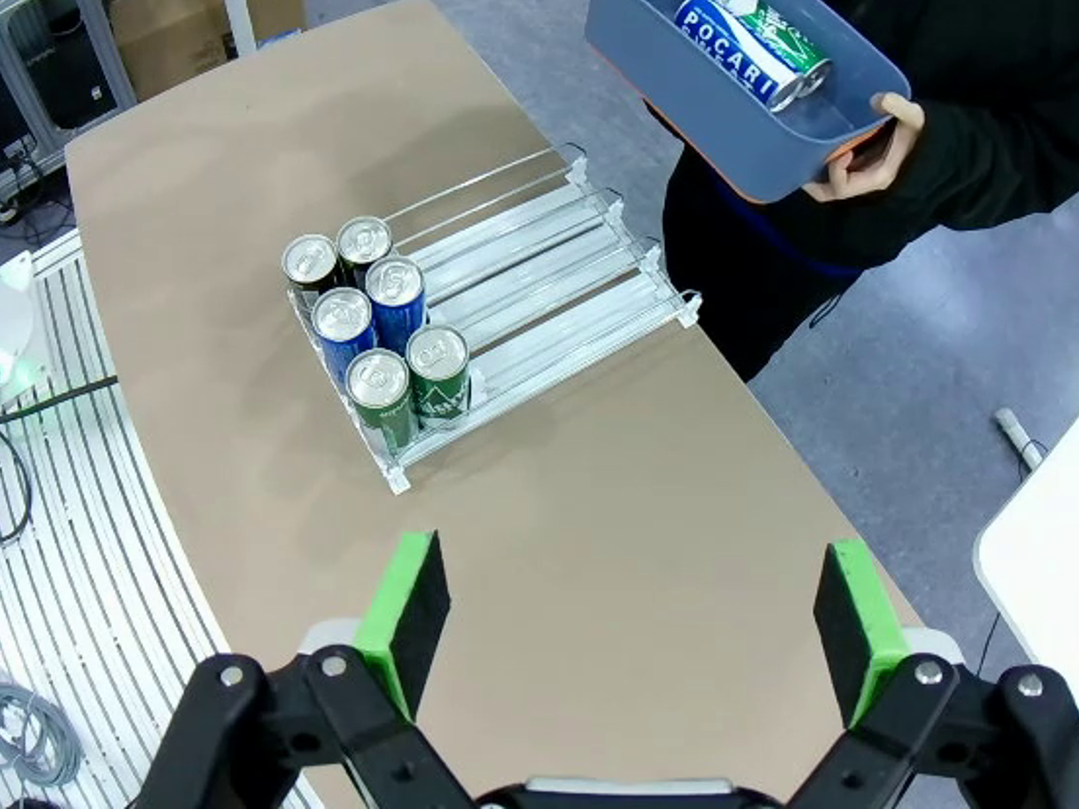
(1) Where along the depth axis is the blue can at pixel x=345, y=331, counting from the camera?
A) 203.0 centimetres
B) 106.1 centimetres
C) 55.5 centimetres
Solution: C
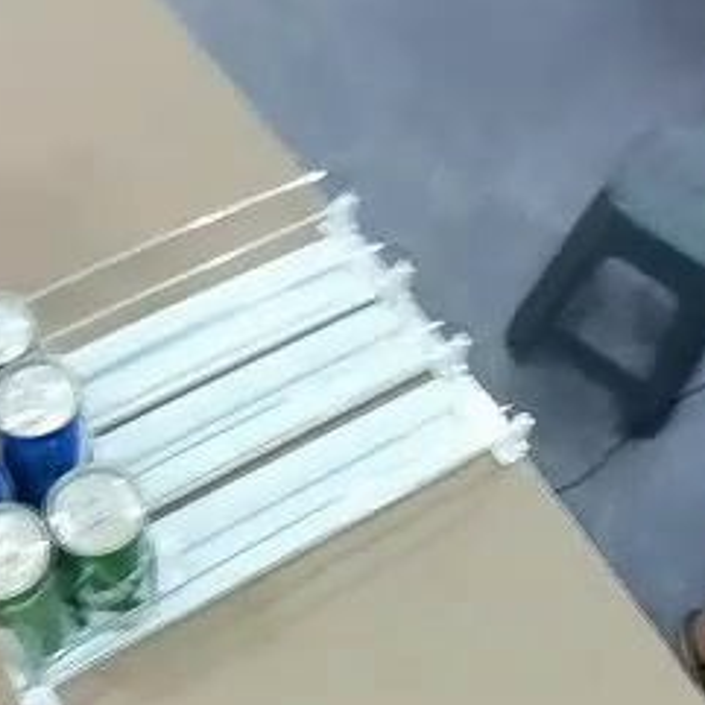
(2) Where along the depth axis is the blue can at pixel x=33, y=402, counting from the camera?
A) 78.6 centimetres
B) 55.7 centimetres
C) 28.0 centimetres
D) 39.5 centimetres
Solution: B
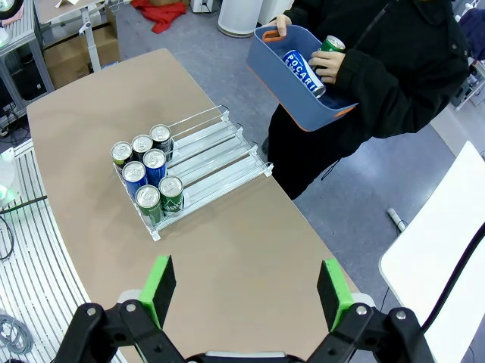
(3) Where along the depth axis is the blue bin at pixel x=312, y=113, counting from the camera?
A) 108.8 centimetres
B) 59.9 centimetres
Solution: B
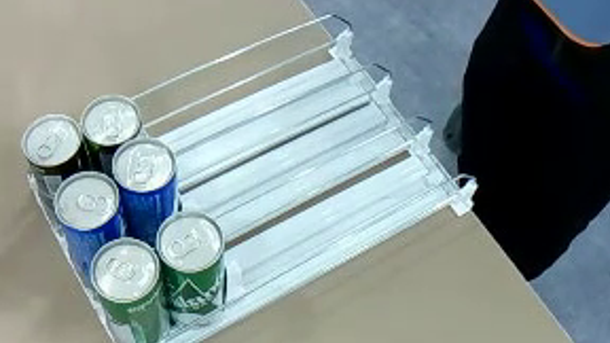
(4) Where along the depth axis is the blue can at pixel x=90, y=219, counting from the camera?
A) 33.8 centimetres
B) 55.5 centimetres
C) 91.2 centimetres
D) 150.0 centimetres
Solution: B
